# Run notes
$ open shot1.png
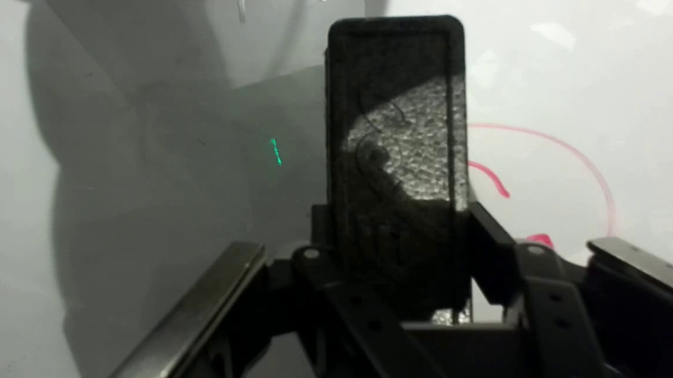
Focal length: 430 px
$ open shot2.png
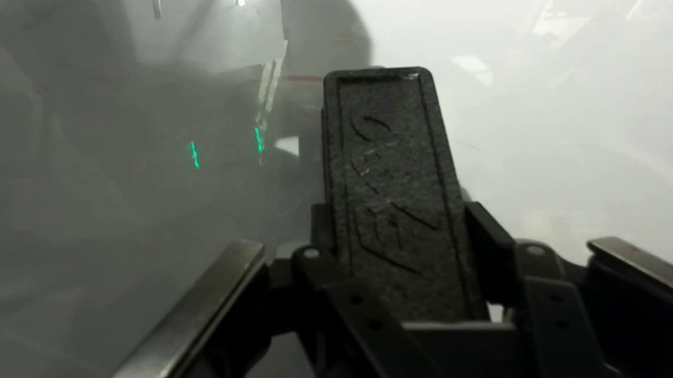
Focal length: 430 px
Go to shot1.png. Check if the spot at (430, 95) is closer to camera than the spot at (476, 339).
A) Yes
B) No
B)
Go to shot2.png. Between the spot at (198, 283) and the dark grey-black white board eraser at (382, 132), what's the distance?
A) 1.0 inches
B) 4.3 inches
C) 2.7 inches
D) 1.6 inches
B)
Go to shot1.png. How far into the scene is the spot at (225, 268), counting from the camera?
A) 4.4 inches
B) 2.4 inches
A)
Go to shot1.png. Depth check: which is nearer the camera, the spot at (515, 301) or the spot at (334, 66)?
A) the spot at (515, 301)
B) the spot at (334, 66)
A)
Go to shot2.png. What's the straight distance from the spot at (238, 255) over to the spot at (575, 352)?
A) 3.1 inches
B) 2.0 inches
A)
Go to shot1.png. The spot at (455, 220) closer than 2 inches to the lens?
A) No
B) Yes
A)
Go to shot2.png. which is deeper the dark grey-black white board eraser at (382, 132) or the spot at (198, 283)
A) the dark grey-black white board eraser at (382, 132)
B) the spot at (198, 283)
A)
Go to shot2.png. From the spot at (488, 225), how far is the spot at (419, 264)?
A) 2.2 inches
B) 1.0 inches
B)
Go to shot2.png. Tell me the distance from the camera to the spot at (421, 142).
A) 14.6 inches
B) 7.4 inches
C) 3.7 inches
B)
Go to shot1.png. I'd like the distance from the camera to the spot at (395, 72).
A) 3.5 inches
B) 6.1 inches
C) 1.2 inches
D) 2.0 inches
B)
